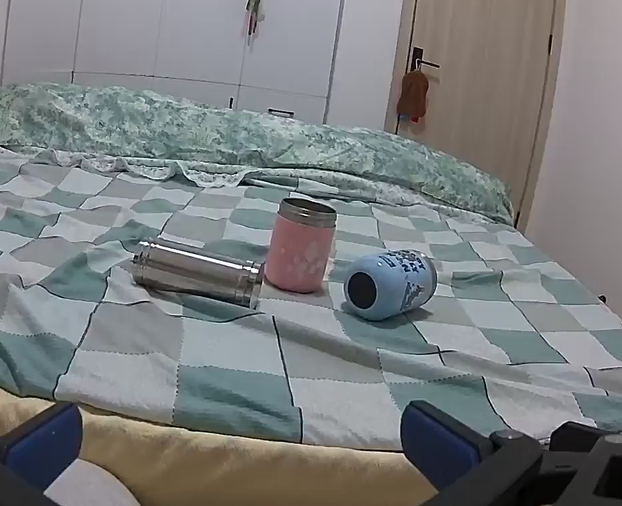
What depth would a depth sensor at the camera report for the bed near (217, 465)? Answer in a sentence. Don't guess: give 'can't see it' if it isn't shown. The bed near (217, 465) sits 0.34 meters from the camera.
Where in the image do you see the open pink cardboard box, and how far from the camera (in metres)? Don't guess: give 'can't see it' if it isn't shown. can't see it
